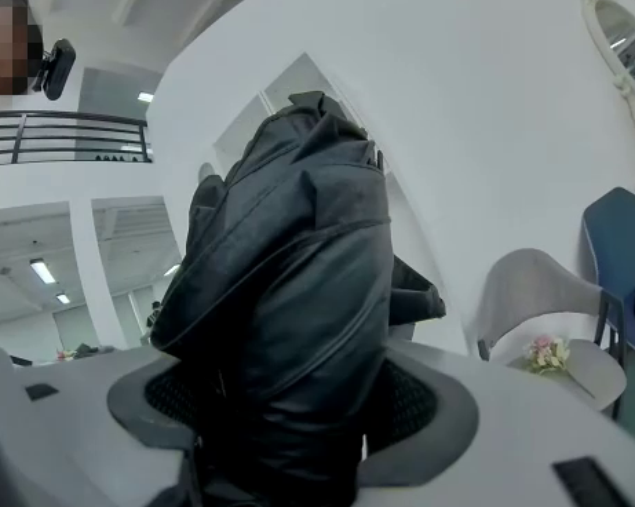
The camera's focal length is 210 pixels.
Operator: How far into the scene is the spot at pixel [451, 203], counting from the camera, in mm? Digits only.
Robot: 780
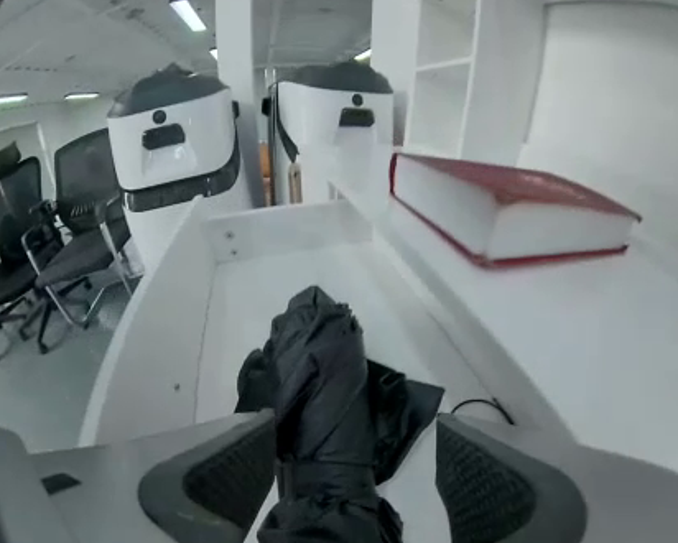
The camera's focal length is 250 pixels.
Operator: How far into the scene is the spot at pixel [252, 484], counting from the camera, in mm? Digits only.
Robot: 67
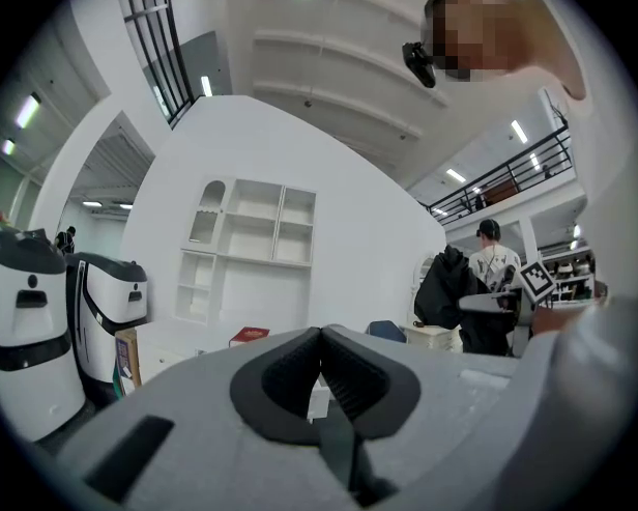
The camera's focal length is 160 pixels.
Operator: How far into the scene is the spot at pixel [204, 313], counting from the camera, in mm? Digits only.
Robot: 1089
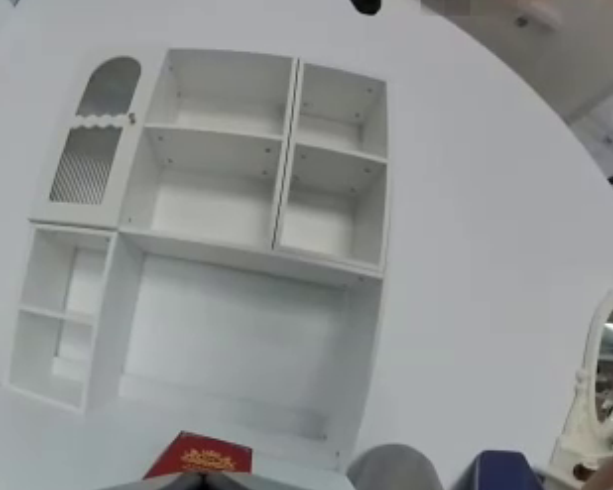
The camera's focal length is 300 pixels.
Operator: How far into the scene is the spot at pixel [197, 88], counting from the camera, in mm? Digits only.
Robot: 1038
